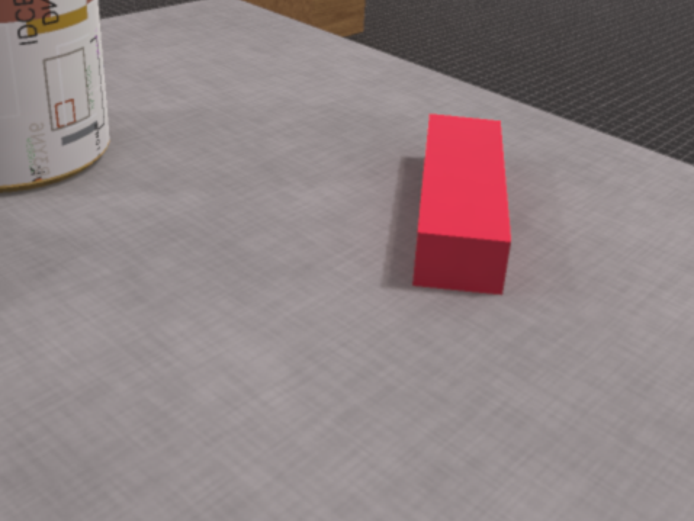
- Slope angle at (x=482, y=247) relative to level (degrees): 89
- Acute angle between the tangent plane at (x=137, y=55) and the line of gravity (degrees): 90
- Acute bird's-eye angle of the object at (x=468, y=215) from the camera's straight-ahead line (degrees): 5
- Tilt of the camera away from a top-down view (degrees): 57
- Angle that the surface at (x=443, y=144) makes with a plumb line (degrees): 90
